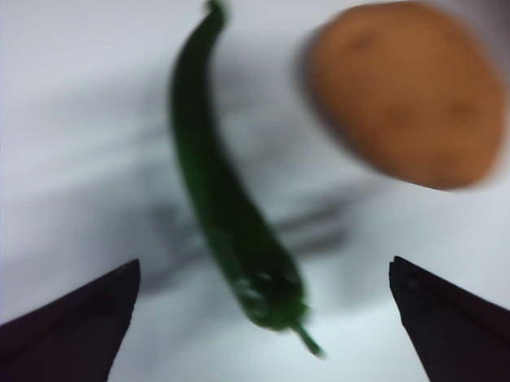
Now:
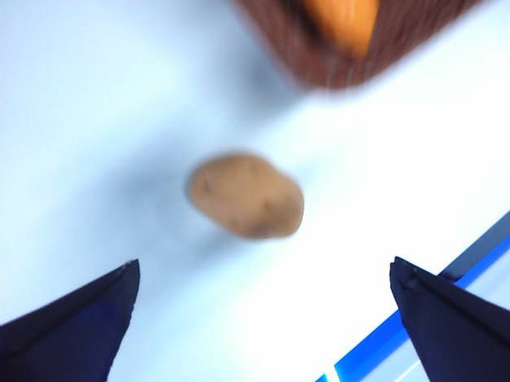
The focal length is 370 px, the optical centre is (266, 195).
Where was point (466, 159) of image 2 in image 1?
out of view
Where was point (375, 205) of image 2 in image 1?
out of view
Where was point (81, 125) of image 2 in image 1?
out of view
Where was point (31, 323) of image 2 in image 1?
on the gripper
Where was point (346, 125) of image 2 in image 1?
out of view
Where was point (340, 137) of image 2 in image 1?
out of view
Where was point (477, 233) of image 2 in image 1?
out of view
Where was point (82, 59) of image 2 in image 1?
out of view
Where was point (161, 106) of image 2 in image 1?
out of view
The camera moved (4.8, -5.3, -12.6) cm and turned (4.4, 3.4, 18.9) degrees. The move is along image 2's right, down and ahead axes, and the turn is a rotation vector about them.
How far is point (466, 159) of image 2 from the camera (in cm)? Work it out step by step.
Same point in image 1: out of view, so can't triangulate
Depth by eye ≈ 33.8 cm
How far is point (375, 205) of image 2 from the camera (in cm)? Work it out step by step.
Same point in image 1: out of view, so can't triangulate
Depth by eye ≈ 32.7 cm
